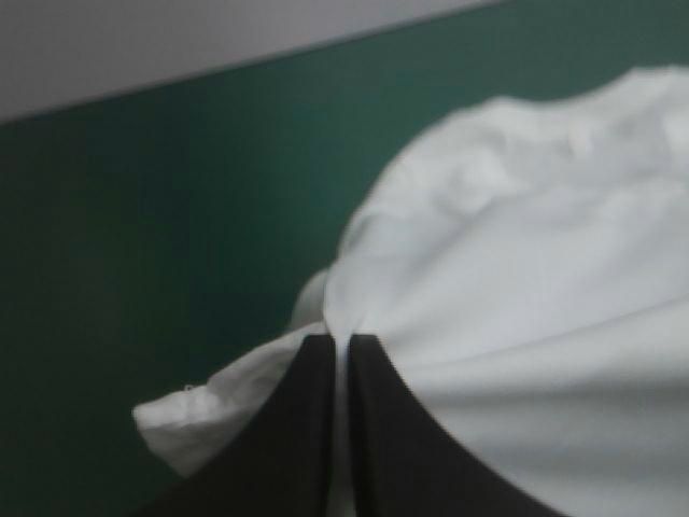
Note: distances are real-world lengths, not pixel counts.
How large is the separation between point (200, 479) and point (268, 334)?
0.305 metres

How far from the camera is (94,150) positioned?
1.435 ft

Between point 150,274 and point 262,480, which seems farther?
point 150,274

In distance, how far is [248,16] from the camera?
1.577ft

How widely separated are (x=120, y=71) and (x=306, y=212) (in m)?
0.219

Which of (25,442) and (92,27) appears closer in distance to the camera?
(25,442)

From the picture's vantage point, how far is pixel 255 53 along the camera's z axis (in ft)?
1.566

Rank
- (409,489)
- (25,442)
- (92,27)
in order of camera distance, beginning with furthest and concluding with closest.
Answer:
(92,27), (25,442), (409,489)

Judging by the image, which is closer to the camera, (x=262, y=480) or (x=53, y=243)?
(x=262, y=480)

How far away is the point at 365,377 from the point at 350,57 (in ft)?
1.347

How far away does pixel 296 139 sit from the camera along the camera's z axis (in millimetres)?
433

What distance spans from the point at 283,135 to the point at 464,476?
38.9cm

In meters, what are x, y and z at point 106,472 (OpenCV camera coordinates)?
(-0.146, 0.151, 0.336)

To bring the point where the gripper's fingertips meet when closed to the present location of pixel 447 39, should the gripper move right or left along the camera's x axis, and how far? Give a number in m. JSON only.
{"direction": "right", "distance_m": 0.091}

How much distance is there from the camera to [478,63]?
45.2 cm

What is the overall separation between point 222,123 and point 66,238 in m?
0.150

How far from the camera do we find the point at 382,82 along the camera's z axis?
45.0 centimetres

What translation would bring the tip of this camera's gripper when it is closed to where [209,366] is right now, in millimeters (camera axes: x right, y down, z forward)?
(-90, 60, 240)

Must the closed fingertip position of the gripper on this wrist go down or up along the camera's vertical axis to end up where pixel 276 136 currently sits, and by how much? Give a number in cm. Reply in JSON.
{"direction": "up", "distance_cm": 11.0}

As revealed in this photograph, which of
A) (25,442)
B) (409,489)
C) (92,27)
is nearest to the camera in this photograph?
(409,489)

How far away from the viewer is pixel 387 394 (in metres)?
0.089

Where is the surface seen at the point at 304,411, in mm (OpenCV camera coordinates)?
(-6, 28, 84)

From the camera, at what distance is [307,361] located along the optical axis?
0.331ft

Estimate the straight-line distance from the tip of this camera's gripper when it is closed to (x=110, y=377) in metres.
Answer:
0.295

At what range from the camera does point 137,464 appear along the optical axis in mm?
337

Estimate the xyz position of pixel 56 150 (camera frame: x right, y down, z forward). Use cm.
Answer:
(-23.2, -6.7, 44.0)

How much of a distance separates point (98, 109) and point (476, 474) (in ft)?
1.533
